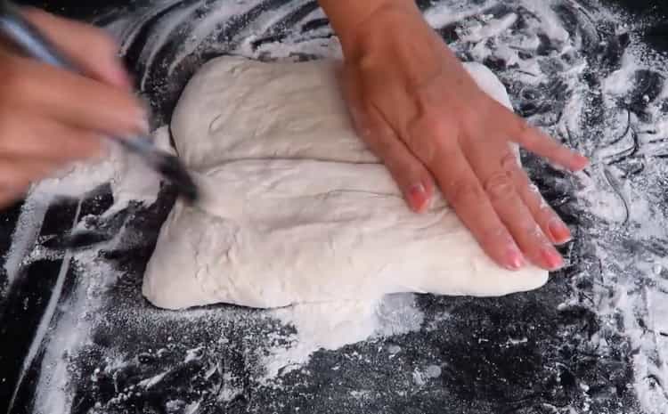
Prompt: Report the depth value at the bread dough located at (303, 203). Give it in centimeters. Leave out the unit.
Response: 58.7

